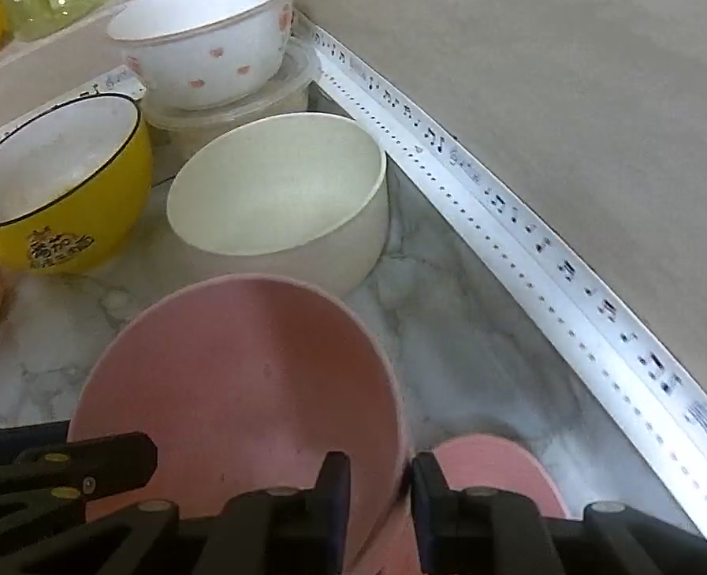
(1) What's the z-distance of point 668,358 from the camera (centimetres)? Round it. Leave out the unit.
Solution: 17
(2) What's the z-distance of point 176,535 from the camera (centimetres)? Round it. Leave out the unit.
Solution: 8
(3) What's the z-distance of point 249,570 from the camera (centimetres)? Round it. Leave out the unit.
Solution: 7
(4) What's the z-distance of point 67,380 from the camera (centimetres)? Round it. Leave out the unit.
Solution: 29
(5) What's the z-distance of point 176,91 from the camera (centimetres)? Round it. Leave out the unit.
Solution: 30
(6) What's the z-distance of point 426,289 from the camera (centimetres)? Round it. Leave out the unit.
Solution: 30
